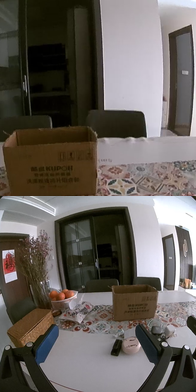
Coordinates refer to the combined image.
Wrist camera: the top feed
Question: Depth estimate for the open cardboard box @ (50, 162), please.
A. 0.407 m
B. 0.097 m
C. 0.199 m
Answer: A

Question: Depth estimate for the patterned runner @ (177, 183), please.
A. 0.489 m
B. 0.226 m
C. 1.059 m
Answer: A

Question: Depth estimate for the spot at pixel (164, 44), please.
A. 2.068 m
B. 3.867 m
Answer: B

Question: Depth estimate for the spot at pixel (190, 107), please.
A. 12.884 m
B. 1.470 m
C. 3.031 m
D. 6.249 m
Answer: C

